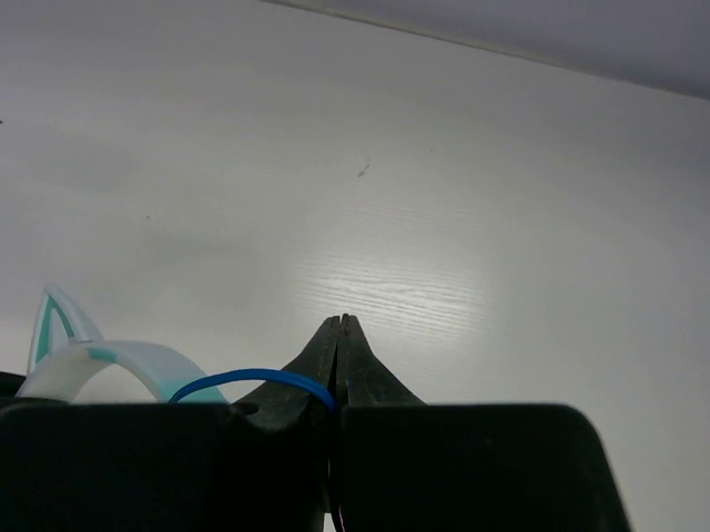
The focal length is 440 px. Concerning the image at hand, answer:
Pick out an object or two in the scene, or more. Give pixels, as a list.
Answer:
- thin blue cord [253,375]

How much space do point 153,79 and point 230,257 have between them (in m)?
0.213

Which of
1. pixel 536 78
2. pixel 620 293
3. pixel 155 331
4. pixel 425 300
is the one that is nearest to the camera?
pixel 155 331

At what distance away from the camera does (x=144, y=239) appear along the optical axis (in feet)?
1.356

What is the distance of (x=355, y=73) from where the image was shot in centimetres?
49.0

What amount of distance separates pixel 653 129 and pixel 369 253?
38.9cm

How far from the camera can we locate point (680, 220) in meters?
0.497

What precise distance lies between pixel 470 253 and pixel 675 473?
291mm

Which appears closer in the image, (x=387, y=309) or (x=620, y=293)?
(x=387, y=309)

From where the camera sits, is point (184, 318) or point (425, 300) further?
point (425, 300)

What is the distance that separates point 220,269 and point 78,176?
0.167 m

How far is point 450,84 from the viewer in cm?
50.3

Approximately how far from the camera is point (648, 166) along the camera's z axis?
510mm

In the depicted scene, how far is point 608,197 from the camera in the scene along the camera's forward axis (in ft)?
1.616

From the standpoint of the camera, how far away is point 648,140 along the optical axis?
52.0 centimetres

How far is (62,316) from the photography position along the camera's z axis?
0.222 meters

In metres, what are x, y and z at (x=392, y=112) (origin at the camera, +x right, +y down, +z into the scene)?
(0.039, -0.173, 0.484)

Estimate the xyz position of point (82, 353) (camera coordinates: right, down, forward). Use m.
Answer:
(-0.129, 0.039, 0.205)
